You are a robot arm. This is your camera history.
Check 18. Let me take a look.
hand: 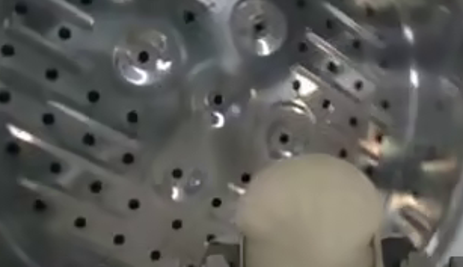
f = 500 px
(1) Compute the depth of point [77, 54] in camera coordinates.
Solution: Around 11.3 inches
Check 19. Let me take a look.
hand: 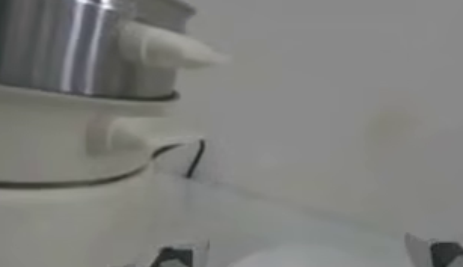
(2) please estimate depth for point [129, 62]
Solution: Around 12.9 inches
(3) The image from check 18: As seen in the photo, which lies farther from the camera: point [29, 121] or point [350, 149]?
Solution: Point [350, 149]
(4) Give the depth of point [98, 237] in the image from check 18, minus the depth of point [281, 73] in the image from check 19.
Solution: -15.0 inches
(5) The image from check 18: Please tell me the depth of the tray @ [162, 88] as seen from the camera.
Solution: Around 11.9 inches
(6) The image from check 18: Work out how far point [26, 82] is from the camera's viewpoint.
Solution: Around 11.1 inches
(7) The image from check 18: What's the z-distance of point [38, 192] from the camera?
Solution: Around 11.6 inches
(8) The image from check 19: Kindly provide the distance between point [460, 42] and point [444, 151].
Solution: Around 5.8 inches
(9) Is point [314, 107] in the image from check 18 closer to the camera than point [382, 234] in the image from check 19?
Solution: Yes
